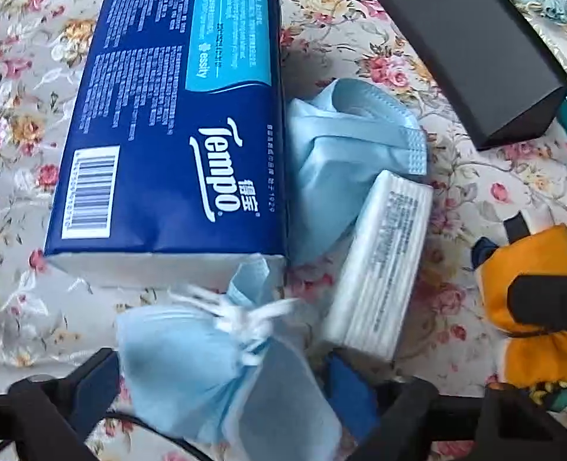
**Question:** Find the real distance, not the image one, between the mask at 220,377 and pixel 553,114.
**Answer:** 23.2 cm

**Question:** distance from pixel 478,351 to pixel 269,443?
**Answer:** Best guess: 13.1 cm.

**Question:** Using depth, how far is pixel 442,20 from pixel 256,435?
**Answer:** About 24.4 cm apart.

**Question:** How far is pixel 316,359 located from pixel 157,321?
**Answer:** Roughly 5.9 cm in a straight line.

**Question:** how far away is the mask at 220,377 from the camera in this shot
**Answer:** 11.3 cm or so.

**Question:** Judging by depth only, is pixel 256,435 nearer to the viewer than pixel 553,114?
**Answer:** yes

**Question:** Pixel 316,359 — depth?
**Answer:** Its depth is about 14.8 cm.

